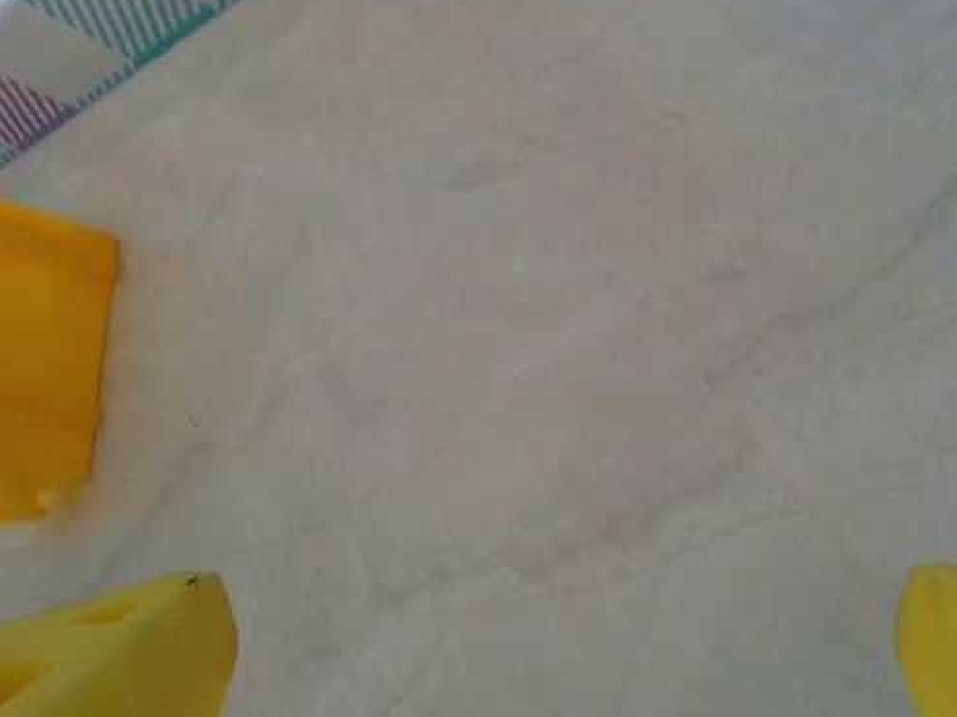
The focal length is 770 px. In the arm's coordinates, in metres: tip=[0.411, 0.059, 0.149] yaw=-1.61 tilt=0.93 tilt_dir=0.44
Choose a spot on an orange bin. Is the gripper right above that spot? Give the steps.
Orange bin: at (14, 357)
Spot straight below the gripper: (831, 595)
Error right in the image ≈ -0.384 m
Error up in the image ≈ 0.116 m
Image right, in the arm's axes = (cos(yaw), sin(yaw)) = (cos(-1.61), sin(-1.61)) = (-0.039, -0.999)
Image up, in the arm's axes = (-sin(yaw), cos(yaw)) = (0.999, -0.039)
Move = error right · image right + error up · image up = -0.384 · (-0.039, -0.999) + 0.116 · (0.999, -0.039) = (0.131, 0.379) m
Target = tip + move = (0.411, 0.059) + (0.131, 0.379) = (0.542, 0.438) m
Length of the move = √(0.131² + 0.379²) = 0.401 m
Lined up (within 0.02 m)? 0.401 ≥ 0.02, so no
